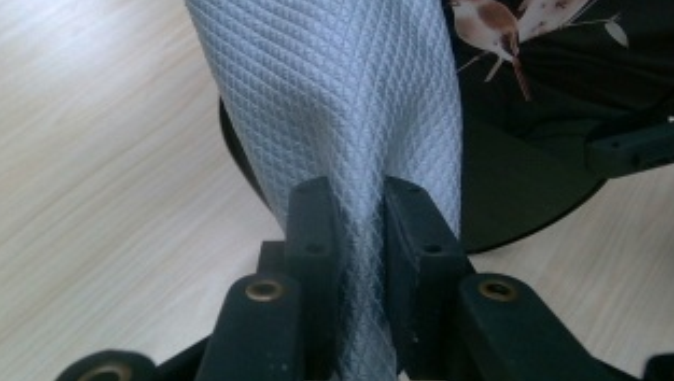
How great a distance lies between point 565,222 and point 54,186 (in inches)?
13.39

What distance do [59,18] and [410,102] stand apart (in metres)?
0.366

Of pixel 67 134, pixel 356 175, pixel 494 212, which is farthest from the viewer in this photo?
pixel 67 134

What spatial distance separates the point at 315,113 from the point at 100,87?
0.294m

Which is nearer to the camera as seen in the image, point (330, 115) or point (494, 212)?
point (330, 115)

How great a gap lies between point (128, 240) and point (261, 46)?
0.218 m

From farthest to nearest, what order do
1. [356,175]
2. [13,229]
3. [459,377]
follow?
[13,229]
[356,175]
[459,377]

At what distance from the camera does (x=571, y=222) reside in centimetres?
32.5

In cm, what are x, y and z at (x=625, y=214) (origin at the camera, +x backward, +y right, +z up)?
(-33.2, 19.8, -1.6)

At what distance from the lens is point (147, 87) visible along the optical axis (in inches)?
13.31

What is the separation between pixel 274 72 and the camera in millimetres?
105

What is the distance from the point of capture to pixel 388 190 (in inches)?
3.82

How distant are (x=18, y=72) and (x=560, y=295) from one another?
0.408 m

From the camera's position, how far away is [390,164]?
105 millimetres

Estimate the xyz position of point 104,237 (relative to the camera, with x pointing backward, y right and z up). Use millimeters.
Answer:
(-281, -144, -29)

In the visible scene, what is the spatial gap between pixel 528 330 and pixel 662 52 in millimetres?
167

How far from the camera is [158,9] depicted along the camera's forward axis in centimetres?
37.6

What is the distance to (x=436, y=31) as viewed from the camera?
123mm

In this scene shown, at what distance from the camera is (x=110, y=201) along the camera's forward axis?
29.3 centimetres

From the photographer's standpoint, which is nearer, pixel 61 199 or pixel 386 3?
pixel 386 3

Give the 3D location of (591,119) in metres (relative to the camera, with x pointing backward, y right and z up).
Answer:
(-0.217, 0.114, 0.032)

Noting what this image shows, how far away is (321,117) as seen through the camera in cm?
10.0

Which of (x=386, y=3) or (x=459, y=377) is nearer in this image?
(x=459, y=377)
